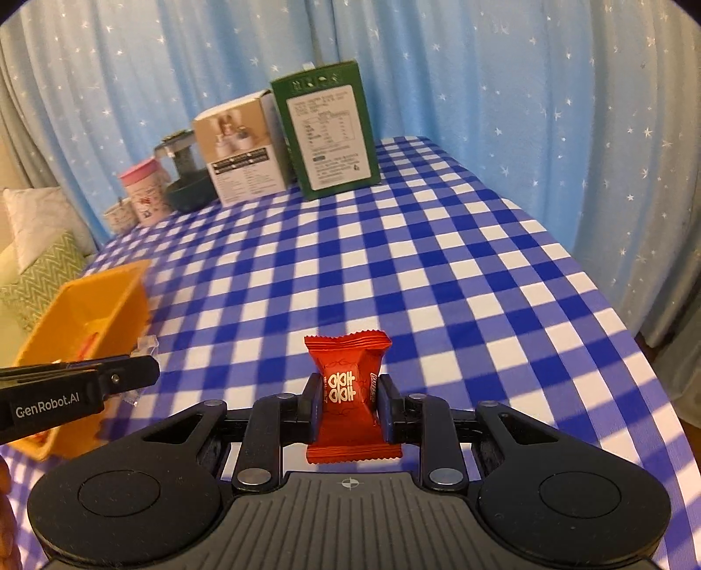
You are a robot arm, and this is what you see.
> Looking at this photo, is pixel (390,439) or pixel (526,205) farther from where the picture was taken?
pixel (526,205)
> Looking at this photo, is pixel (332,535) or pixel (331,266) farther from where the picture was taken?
pixel (331,266)
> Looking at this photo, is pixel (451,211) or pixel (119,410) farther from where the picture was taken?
pixel (451,211)
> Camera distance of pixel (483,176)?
77.0 cm
